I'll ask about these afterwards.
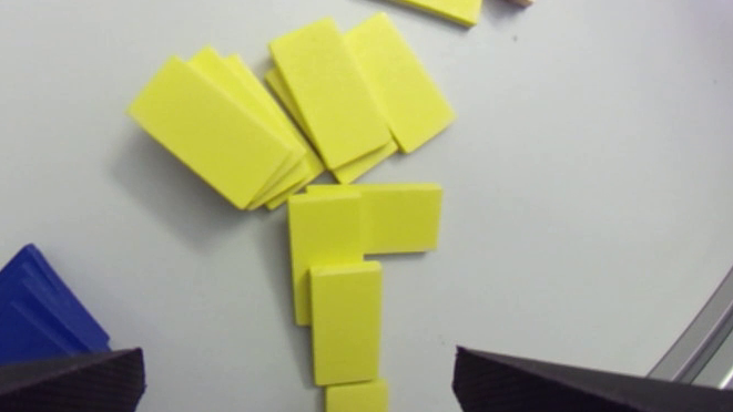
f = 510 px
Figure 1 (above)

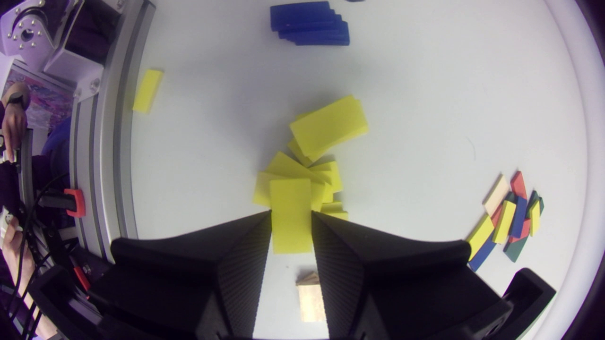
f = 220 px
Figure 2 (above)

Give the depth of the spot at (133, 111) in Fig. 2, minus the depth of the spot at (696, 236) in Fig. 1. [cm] -2.7cm
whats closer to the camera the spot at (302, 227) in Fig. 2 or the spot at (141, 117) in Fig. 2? the spot at (302, 227) in Fig. 2
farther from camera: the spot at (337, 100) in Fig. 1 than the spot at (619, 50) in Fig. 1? no
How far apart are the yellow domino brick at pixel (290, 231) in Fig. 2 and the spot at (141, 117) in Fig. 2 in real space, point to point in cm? 16.9cm
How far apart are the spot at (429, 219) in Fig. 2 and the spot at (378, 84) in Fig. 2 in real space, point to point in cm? 11.4cm
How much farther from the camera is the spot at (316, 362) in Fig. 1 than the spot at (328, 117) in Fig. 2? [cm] 2.9cm
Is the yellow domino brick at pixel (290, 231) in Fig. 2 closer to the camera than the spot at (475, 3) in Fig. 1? yes
